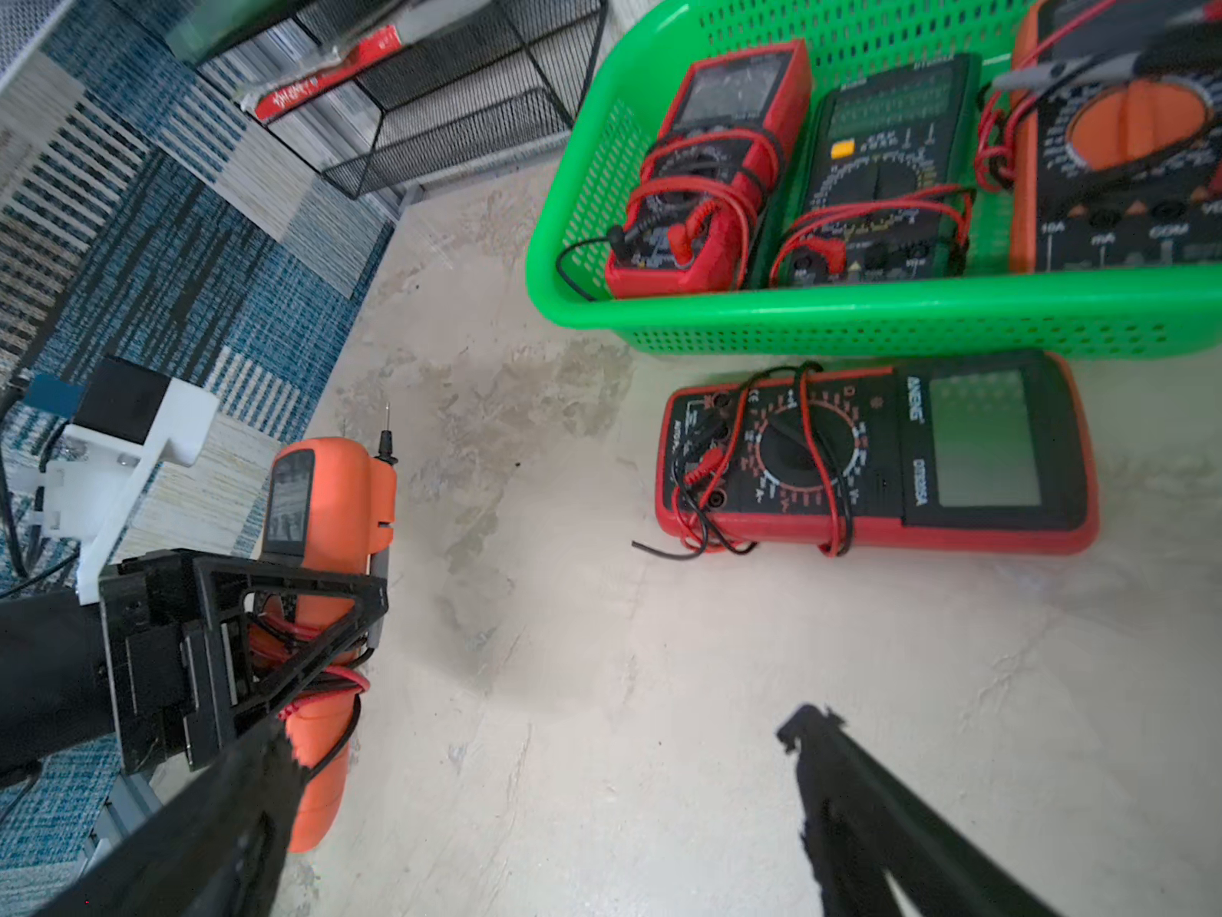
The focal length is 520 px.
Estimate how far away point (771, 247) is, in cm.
34.2
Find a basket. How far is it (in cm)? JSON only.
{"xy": [1111, 312], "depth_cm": 17.8}
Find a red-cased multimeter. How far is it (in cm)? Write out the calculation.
Pixel: (717, 158)
Edge pixels: (653, 146), (770, 194)
Span in the image = sqrt((770 - 653)^2 + (194 - 146)^2) = 126 px
Actual span: about 7.9 cm
Depth = focal length * actual span / span in the image = 520 * 7.9 / 126 = 32.6 cm
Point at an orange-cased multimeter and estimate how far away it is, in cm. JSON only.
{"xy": [1096, 216], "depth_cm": 23.8}
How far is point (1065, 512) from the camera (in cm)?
21.1
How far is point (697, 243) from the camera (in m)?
0.30
